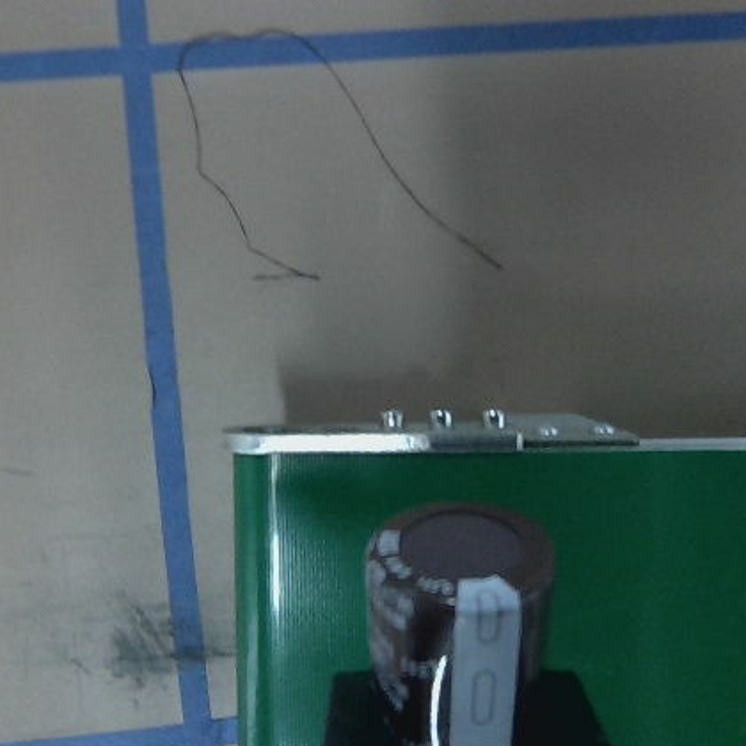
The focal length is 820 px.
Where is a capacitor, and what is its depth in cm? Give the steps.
Location: (460, 572)
Edges: (375, 675), (535, 675)
Size in the image = 535 - 375 = 160 px
Physical size: about 2.7 cm
Distance = focal length * physical size / size in the image = 820 * 2.7 / 160 = 13.8 cm
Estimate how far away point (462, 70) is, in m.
0.291
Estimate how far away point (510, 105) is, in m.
0.292
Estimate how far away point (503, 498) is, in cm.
23.0
